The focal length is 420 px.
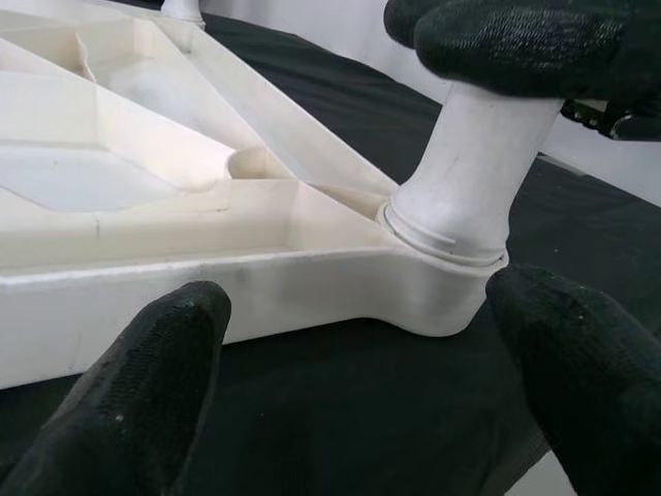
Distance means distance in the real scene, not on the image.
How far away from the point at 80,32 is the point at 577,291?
1.298 ft

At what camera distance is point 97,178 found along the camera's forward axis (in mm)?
215

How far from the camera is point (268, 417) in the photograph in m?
0.128

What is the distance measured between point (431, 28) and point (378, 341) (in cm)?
11.2

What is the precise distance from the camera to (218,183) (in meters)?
0.166

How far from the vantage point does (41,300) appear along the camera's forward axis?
101 millimetres

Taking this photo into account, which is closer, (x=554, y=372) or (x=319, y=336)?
(x=554, y=372)

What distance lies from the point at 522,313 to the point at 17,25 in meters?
0.400

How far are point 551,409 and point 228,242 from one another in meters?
0.139

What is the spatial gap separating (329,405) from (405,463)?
0.029 metres

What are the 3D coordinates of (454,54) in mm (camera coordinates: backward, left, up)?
(-115, -33, 53)

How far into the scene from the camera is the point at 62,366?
0.117m

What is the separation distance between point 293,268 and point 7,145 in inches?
7.46

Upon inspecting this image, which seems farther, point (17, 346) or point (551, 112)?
point (551, 112)

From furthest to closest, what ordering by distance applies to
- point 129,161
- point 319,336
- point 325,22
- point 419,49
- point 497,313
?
1. point 325,22
2. point 129,161
3. point 319,336
4. point 419,49
5. point 497,313

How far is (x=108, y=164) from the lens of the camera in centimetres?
22.9

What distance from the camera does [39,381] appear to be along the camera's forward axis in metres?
0.118

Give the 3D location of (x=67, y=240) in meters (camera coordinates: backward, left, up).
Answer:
(-0.145, 0.093, 0.002)

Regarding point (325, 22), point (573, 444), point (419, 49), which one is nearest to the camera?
point (573, 444)

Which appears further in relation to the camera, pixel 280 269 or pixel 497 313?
pixel 280 269

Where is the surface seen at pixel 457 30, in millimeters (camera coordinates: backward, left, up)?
(-113, -32, 58)

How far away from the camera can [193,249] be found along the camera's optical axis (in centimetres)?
17.4

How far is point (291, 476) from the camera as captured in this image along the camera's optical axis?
0.375ft
